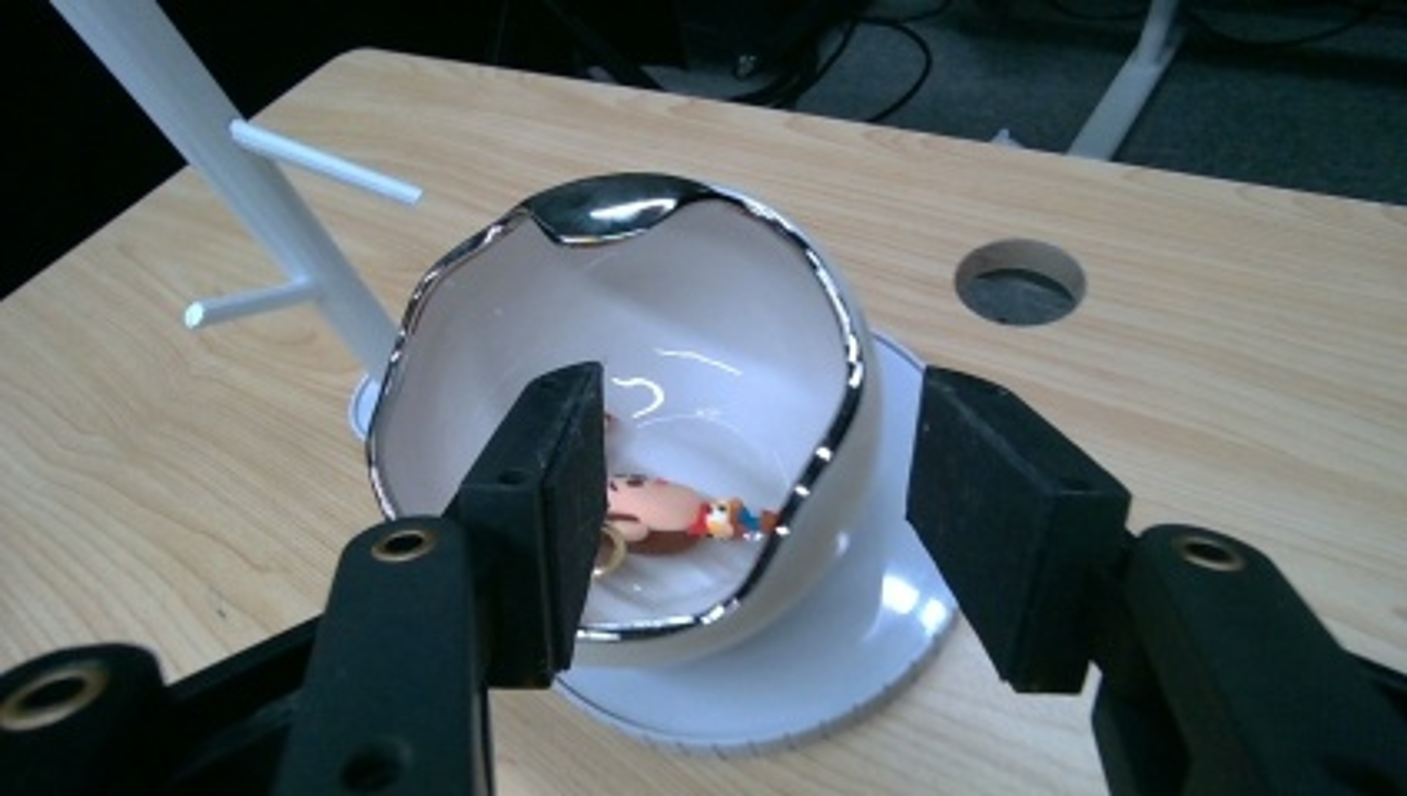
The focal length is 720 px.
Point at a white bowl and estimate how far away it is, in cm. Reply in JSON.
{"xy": [642, 273], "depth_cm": 23.2}
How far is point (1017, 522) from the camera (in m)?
0.08
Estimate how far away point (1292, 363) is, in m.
0.25
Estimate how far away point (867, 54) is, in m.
1.57
